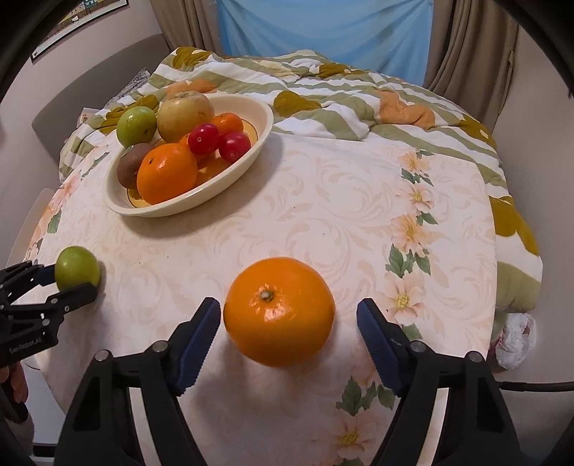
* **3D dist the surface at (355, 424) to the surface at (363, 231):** 139 millimetres.
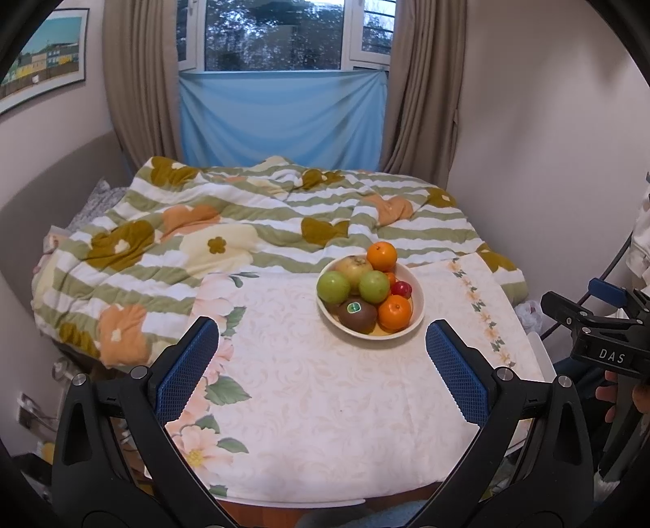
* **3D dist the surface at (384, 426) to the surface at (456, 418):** 116 millimetres.
